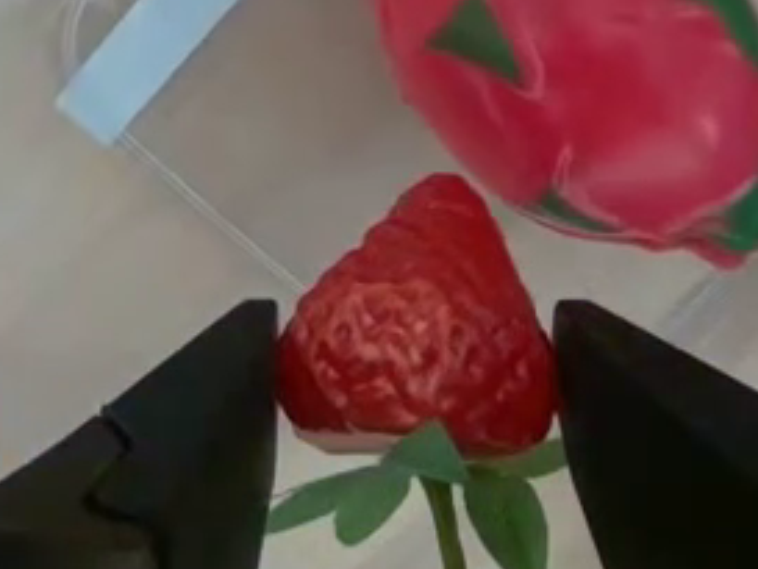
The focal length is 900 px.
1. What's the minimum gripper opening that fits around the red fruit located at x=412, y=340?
1.1 inches
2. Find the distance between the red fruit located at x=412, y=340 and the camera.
3.7 inches
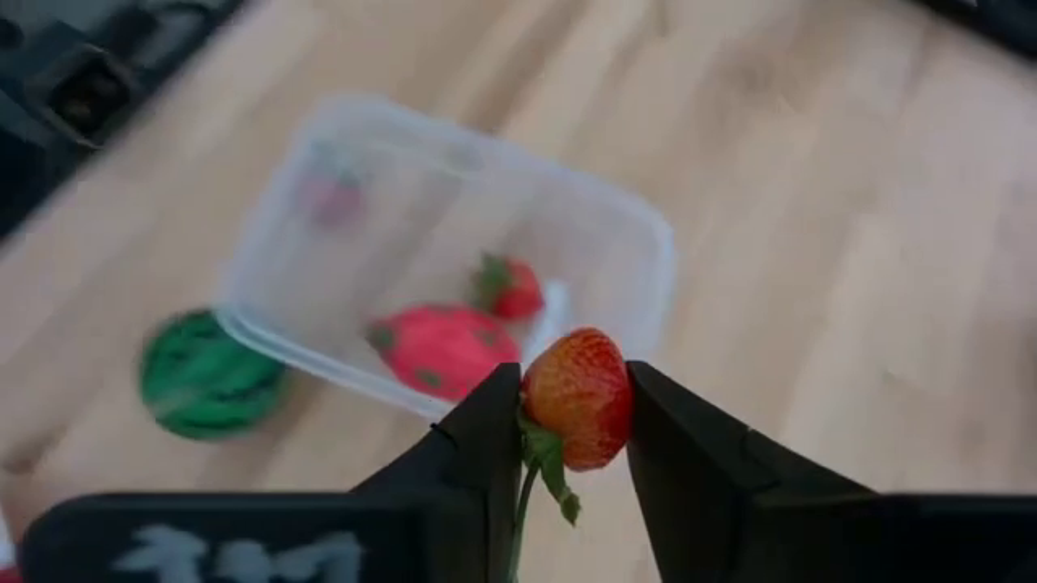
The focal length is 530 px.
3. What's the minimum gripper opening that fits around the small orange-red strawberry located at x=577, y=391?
0.7 inches
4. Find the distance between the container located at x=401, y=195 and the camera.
12.5 inches
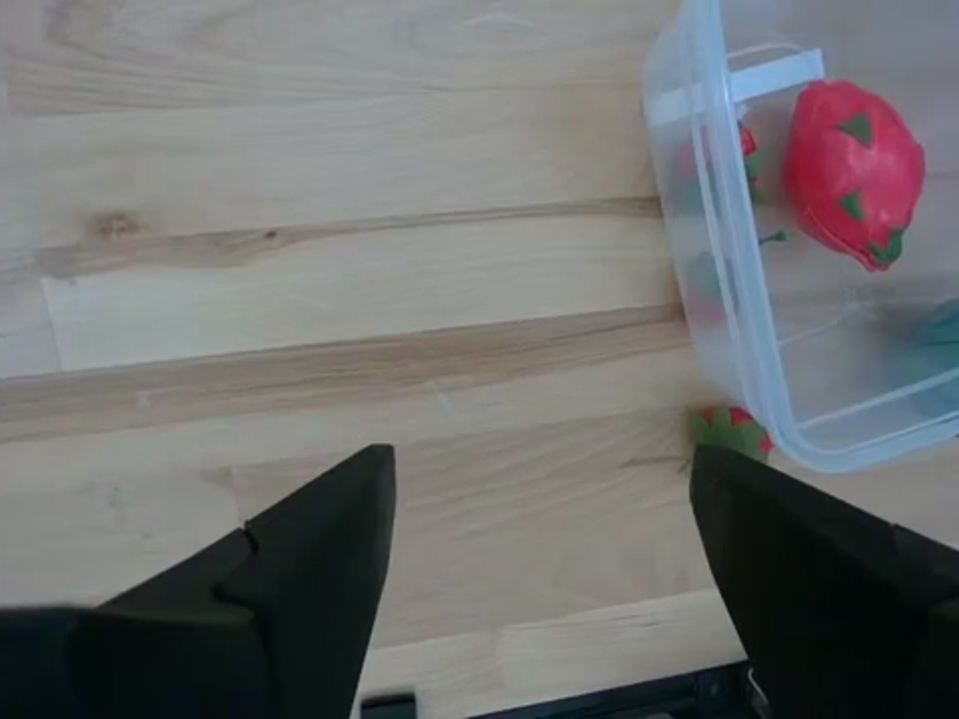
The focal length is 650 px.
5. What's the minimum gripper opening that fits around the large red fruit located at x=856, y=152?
2.0 inches
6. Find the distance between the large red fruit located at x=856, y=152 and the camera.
9.3 inches
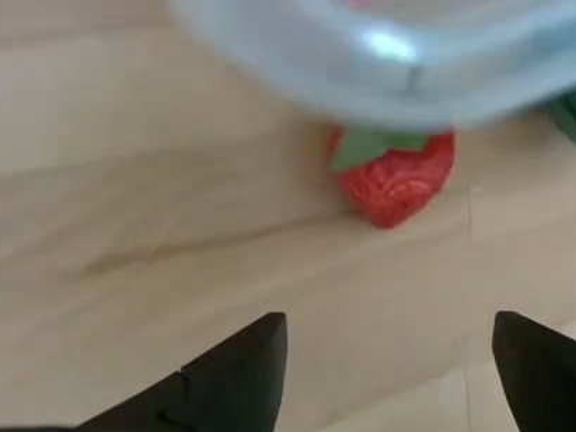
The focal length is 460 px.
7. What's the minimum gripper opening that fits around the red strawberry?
1.0 inches
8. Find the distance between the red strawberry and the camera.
4.1 inches
